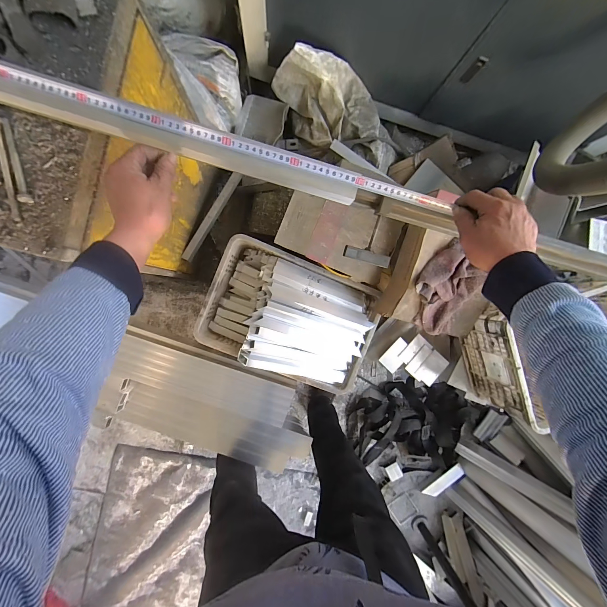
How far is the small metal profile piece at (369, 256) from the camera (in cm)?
46.1
